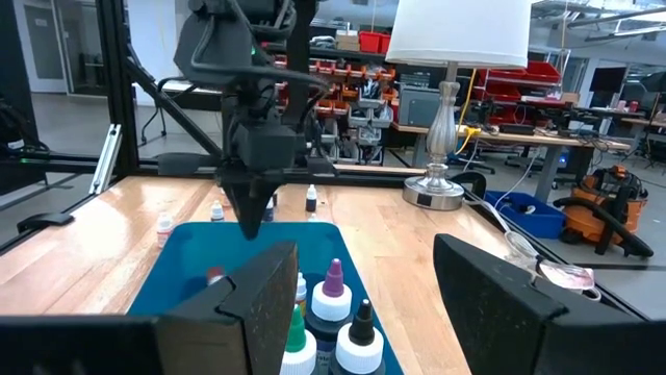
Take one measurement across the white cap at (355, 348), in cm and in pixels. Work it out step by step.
Physical size ≈ 2.7 cm
Endpoints: (336, 345), (382, 353)
Size in pixels = √((382 - 336)² + (353 - 345)²) = 47 px
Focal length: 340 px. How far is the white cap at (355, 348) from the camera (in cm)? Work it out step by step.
Depth = focal length · physical size / size in pixels = 340 · 2.7 / 47 = 19.5 cm
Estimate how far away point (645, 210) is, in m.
3.234
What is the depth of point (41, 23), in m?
4.211
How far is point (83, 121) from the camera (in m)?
3.813
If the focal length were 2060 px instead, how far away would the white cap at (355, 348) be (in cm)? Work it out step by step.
Depth = focal length · physical size / size in pixels = 2060 · 2.7 / 47 = 118.3 cm
